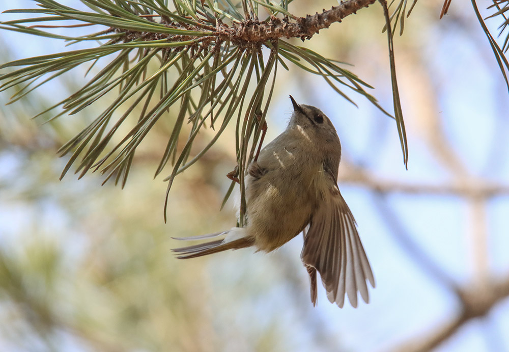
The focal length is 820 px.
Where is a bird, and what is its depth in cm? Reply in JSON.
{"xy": [299, 208], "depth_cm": 30.0}
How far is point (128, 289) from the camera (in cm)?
39.8
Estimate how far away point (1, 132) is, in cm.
31.5
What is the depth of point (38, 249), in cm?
36.5
